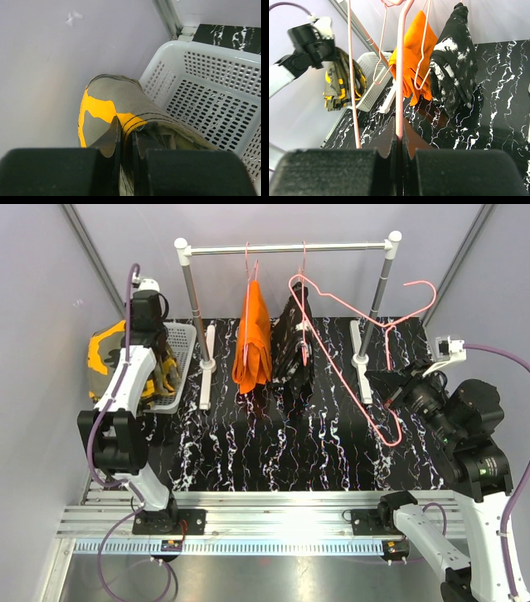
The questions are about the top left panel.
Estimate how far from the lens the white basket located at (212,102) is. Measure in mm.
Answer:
365 millimetres
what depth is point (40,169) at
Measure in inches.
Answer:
1.2 inches
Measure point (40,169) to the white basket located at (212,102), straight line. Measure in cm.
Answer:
39.2 centimetres
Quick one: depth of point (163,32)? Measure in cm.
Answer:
47.7 centimetres
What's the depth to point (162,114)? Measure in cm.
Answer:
12.3 centimetres
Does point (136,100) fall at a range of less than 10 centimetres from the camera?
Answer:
no
